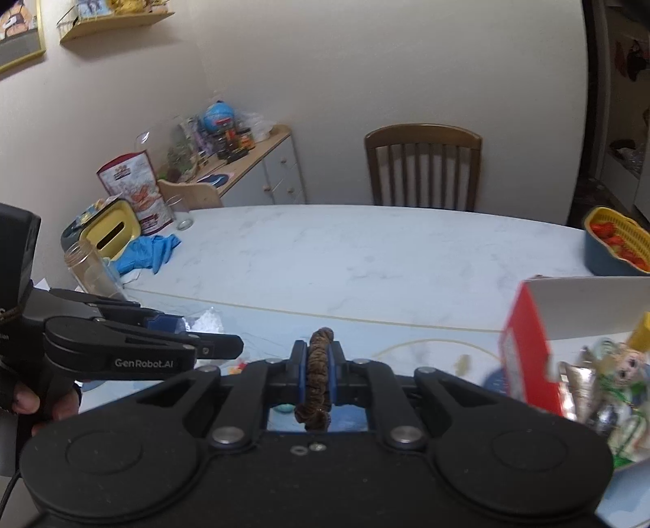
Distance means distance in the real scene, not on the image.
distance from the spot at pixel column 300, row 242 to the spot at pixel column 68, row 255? 43.6 cm
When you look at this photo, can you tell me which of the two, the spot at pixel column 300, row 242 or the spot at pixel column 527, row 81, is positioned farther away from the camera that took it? The spot at pixel column 527, row 81
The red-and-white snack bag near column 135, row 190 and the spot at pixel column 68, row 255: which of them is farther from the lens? The red-and-white snack bag near column 135, row 190
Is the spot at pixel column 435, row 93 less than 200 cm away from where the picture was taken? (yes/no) Yes
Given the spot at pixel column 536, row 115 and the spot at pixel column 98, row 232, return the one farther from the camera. The spot at pixel column 536, row 115
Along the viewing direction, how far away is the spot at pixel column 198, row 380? 8.1 cm
